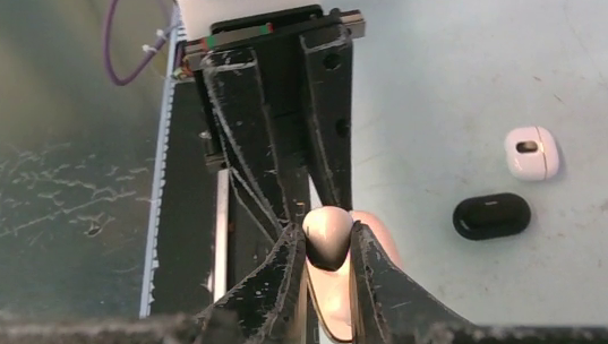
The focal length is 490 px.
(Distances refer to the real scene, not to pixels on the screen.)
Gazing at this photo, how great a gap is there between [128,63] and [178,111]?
0.373ft

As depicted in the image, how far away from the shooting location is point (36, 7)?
2.320 ft

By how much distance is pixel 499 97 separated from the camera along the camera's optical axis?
49.2cm

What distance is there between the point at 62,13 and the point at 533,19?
24.18 inches

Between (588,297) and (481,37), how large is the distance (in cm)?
29.7

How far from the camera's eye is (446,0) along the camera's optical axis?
0.57m

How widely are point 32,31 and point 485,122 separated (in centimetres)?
60.4

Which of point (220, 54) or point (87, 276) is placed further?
point (87, 276)

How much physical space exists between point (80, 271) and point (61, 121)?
0.20 metres

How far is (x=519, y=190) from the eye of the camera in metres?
0.44

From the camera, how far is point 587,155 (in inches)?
17.44

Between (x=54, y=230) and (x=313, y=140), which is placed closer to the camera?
(x=313, y=140)

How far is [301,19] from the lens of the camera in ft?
0.70

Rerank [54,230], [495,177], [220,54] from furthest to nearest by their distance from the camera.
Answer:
1. [54,230]
2. [495,177]
3. [220,54]

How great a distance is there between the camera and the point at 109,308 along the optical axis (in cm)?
45.6

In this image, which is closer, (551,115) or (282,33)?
(282,33)

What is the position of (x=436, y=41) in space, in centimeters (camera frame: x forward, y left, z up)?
(54.5, -15.0, 14.8)

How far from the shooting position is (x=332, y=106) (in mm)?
217

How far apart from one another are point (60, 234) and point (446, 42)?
46.0 cm

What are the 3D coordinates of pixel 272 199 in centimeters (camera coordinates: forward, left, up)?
(22.4, 1.4, -1.3)

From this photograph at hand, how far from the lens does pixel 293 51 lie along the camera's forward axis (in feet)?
0.69

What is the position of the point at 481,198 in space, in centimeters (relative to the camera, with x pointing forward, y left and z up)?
(42.3, -15.8, -2.3)

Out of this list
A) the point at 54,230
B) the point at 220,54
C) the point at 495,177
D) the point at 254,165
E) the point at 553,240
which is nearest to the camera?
the point at 220,54
